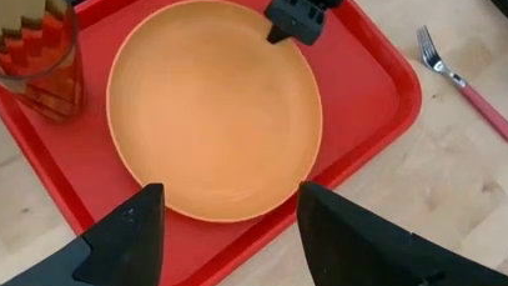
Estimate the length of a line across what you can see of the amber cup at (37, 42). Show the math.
Physical size: about 8.8 cm
Endpoints: (3, 85), (70, 3)
Apparent size = sqrt((70 - 3)^2 + (85 - 3)^2) = 106 px
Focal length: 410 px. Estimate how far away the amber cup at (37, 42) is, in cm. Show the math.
Distance = focal length * physical size / apparent size = 410 * 8.8 / 106 = 34.0 cm
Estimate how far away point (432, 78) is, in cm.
54.7
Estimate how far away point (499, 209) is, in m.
0.50
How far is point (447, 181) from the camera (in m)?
0.51
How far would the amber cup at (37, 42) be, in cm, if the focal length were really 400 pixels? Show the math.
Distance = focal length * physical size / apparent size = 400 * 8.8 / 106 = 33.2 cm
